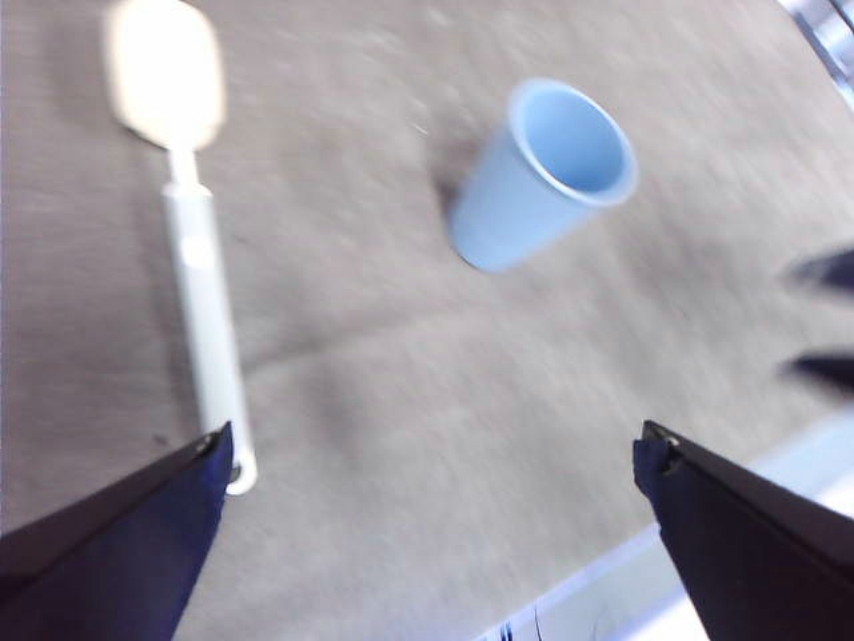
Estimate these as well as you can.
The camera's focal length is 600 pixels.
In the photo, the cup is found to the right of the gripper.
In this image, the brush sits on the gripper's left.
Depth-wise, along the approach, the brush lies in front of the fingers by 0.18 m.
